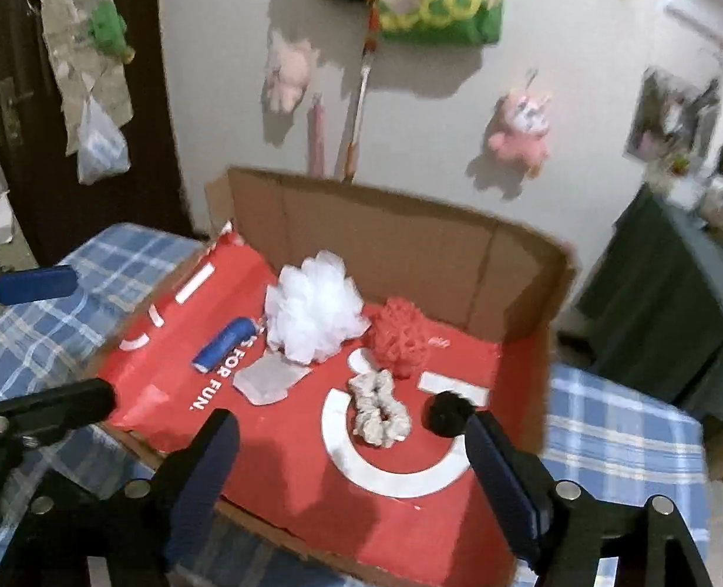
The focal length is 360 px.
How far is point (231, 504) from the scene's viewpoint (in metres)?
0.225

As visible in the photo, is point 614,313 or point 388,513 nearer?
point 388,513

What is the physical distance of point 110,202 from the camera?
3.932ft

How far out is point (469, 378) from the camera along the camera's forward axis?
0.336m

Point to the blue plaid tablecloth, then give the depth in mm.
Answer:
[617, 444], 275 mm

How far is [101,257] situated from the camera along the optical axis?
1.557ft

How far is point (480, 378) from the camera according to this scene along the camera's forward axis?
33.6cm

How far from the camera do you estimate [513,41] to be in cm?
77.9

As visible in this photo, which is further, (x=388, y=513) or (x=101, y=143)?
(x=101, y=143)

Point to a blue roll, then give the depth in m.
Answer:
(224, 345), 0.335 m

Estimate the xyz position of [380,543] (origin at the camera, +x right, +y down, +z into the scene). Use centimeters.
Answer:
(1.6, 18.0, 21.6)

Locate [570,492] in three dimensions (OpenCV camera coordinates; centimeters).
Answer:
(5.2, 4.7, 6.8)

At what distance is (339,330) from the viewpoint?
0.313 m

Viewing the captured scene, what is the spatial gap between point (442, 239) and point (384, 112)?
3.036ft

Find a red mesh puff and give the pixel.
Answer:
[400,336]

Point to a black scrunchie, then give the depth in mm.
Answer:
(447, 413), 277 mm

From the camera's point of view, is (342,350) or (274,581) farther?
(342,350)

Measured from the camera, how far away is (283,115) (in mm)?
1206

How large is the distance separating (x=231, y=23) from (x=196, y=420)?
1373mm

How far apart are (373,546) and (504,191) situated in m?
1.113

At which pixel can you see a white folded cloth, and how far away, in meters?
[268,382], 0.305 meters

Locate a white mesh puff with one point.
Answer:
[314, 311]
